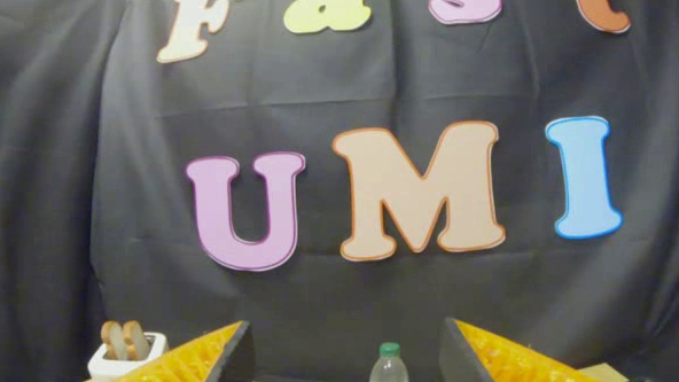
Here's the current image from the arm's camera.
depth from camera for the white box at (125, 358)
1: 53.0 cm
2: 115.6 cm
1
In three-dimensional space, how far apart are the white box at (125, 358) and the spot at (149, 219)?
1: 21.6 cm
2: 10.1 cm
3: 46.1 cm
3
Say which is more distant from the camera: the spot at (106, 310) or the spot at (613, 311).
1: the spot at (613, 311)
2: the spot at (106, 310)
2
